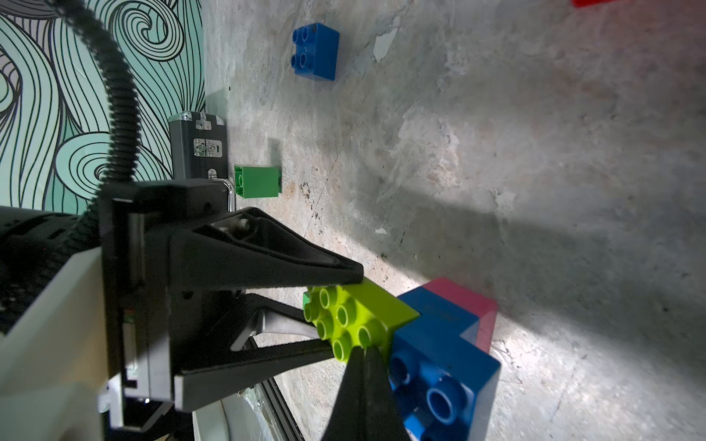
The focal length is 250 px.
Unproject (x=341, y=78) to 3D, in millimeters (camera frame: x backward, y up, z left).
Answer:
(-195, 103, 14)

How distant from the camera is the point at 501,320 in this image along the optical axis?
0.389 ft

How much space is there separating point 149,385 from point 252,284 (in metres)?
0.057

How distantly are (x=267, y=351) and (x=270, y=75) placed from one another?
280 mm

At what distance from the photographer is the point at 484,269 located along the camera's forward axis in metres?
0.123

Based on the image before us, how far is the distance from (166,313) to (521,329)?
15.1 cm

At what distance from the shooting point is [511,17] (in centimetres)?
10.7

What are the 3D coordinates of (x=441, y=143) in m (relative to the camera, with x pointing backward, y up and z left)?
(-0.135, 0.038, -0.045)

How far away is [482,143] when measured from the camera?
120 mm

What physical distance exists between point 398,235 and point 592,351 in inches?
3.95

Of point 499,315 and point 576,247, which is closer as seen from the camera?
point 576,247

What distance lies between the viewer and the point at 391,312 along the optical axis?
10.0cm

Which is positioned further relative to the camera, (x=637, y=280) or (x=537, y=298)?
(x=537, y=298)

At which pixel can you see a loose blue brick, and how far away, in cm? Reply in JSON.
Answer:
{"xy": [315, 52], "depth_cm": 18.6}

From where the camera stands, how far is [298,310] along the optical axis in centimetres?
15.1

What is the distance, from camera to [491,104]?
0.115 m

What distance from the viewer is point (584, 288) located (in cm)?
9.6

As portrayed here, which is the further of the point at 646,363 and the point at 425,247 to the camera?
the point at 425,247
